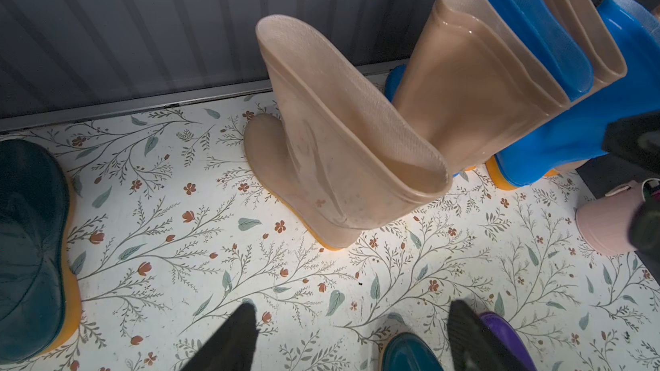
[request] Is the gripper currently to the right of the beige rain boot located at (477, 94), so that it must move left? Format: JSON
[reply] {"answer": false}
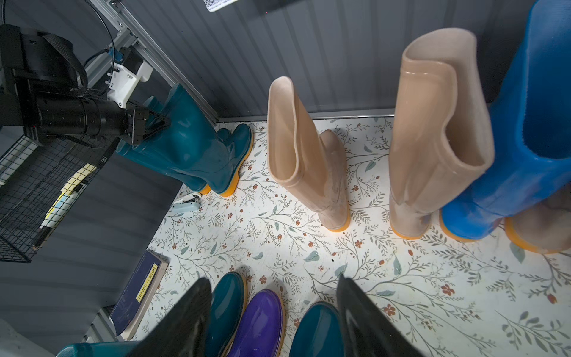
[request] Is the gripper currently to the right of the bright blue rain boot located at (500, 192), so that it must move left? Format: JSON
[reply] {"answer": false}
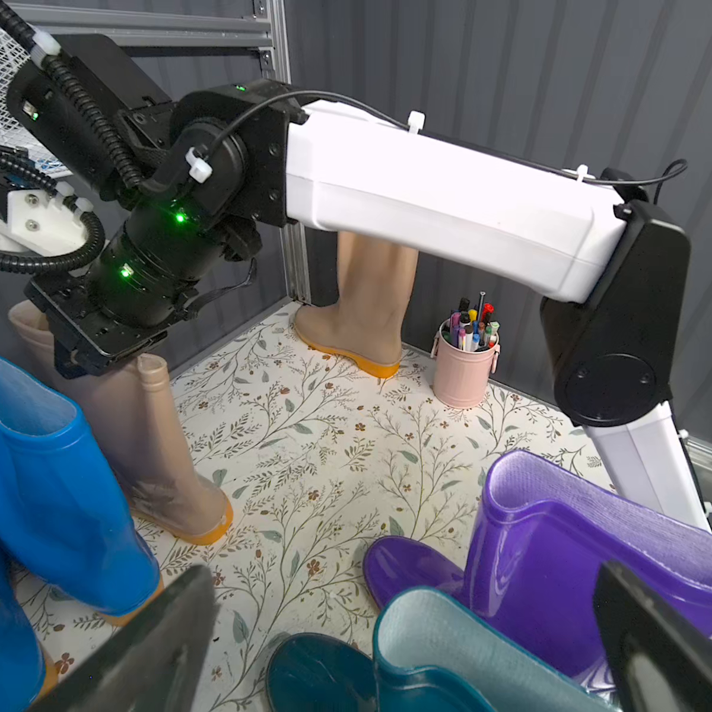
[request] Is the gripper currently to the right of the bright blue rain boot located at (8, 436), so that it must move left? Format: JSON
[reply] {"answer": true}
